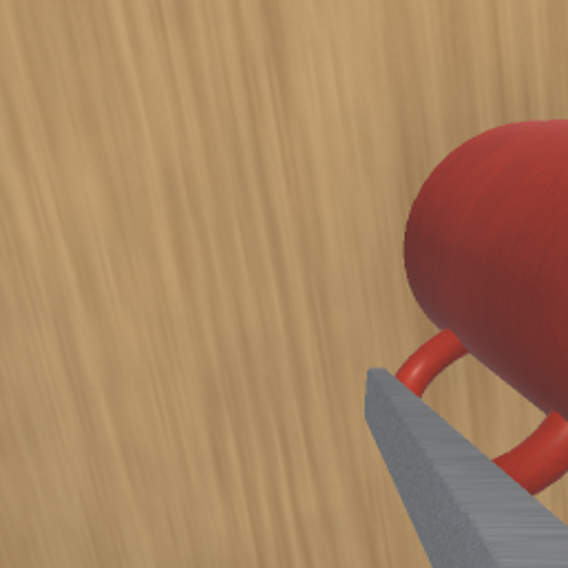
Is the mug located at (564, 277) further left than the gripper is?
no

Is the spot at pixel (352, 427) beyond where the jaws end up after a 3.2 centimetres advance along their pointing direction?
yes

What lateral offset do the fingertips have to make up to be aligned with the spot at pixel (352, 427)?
61 millimetres right

